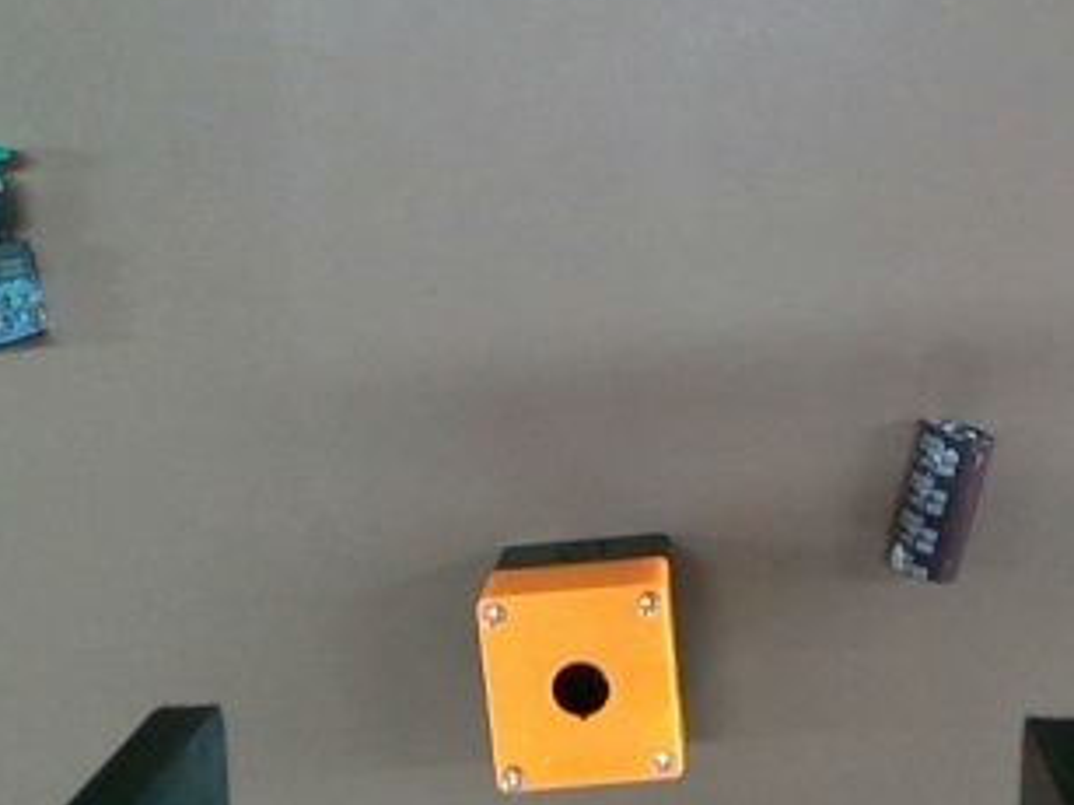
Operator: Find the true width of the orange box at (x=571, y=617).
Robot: 7.3 centimeters
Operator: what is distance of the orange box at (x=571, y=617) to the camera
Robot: 51.1 centimeters
